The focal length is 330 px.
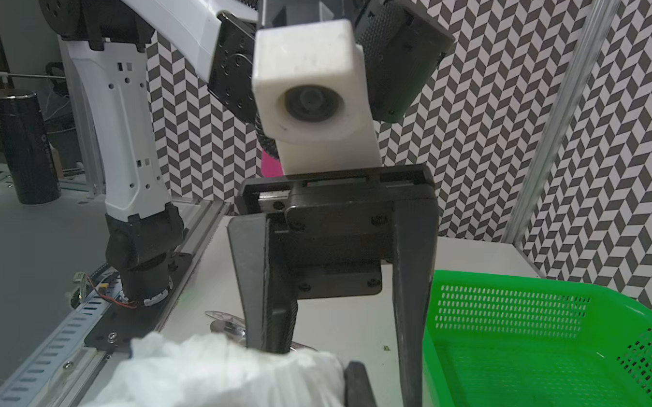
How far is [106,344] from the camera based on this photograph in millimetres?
418

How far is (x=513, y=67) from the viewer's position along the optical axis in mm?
668

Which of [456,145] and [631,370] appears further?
[456,145]

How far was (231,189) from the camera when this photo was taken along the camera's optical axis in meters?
0.776

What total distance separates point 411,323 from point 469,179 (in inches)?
28.06

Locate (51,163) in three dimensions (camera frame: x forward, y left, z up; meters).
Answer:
(0.686, 0.591, 0.081)

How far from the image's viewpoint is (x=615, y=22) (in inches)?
23.95

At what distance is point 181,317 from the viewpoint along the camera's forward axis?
1.593 ft

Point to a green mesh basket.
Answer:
(587, 370)

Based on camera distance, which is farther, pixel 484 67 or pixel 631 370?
pixel 484 67

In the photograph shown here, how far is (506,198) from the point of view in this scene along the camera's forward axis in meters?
0.787

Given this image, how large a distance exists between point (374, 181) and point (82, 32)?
0.355 meters

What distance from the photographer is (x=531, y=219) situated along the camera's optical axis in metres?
0.785

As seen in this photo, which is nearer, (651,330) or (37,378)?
(37,378)

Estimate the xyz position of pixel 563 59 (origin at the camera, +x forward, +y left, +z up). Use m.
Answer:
(0.664, -0.484, 0.278)

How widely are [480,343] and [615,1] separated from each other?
0.638 metres

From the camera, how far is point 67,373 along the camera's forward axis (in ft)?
1.280

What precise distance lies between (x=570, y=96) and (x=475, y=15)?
255 millimetres
